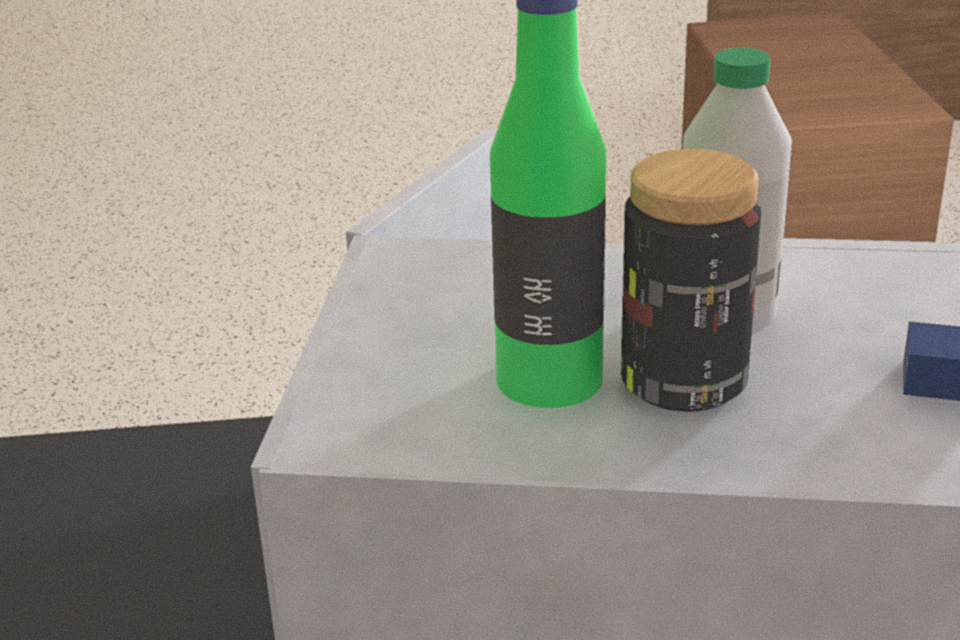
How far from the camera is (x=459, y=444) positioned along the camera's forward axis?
722mm

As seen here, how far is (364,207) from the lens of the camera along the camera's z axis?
351.3 cm

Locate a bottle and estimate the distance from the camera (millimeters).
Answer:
(548,219), 692 millimeters

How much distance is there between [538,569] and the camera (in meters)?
0.72

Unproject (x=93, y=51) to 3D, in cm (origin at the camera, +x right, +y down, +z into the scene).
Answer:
(-130.2, -90.5, 464.5)

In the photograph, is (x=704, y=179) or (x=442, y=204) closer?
(x=704, y=179)

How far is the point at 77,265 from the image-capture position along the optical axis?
328.3cm

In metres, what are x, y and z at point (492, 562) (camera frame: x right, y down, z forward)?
(0.007, 0.126, 0.717)

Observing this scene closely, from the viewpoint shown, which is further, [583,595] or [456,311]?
[456,311]

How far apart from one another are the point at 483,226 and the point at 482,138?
70 mm

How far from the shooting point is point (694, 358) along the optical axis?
2.354ft

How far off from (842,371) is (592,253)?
169mm

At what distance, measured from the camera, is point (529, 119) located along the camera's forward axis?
26.65 inches

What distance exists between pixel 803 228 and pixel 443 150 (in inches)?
61.57

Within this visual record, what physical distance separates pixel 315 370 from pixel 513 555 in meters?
0.16

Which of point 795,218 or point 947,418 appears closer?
point 947,418

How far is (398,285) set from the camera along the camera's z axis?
87.5cm

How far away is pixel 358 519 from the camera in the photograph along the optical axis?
0.71 metres
